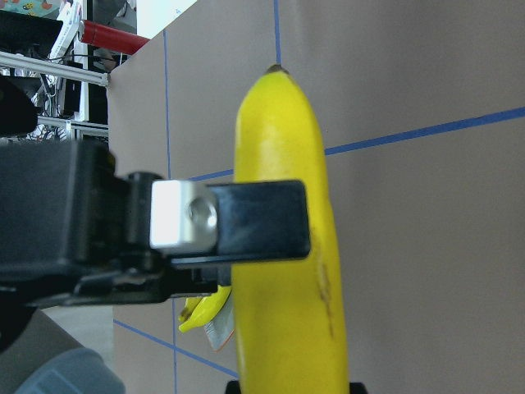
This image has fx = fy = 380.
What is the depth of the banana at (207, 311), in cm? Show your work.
Actual span ≈ 3.8 cm
Edges: (199, 302), (213, 317)
Span in pixels = sqrt((213 - 199)^2 + (317 - 302)^2) = 21 px
Depth = focal length * actual span / span in pixels = 380 * 3.8 / 21 = 68.8 cm
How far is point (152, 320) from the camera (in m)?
1.01
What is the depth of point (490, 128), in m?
0.41
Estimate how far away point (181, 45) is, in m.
0.91
